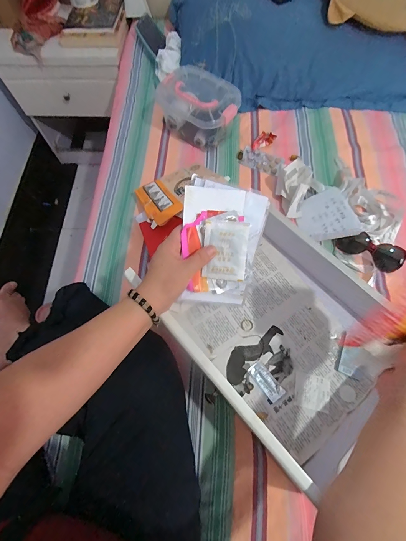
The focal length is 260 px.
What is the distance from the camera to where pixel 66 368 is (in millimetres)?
272

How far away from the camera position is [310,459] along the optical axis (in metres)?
0.420

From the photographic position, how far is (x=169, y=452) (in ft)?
1.306

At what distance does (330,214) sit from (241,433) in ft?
1.574

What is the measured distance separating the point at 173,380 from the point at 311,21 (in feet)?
3.186

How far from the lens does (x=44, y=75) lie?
0.904m

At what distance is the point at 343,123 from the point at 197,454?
86.7cm

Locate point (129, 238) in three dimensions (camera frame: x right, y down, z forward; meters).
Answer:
(-0.172, -0.076, 0.620)

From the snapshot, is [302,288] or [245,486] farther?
[302,288]

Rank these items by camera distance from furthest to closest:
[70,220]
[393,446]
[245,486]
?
[70,220] → [245,486] → [393,446]

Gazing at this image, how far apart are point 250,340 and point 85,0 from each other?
46.67 inches

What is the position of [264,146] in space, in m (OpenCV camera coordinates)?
(0.163, -0.325, 0.694)

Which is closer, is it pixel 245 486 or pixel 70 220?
pixel 245 486

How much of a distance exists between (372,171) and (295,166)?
216mm

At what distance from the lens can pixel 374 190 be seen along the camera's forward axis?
2.001 feet

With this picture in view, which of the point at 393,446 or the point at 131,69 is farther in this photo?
the point at 131,69

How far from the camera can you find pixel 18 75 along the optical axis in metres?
0.889

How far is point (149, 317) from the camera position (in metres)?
0.324

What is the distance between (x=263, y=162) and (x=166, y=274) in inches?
19.69

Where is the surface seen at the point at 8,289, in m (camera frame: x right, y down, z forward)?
(-0.472, 0.046, 0.641)

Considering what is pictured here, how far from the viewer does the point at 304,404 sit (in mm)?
458

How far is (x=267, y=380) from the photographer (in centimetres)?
47.3

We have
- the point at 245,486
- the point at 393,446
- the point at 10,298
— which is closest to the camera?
the point at 393,446
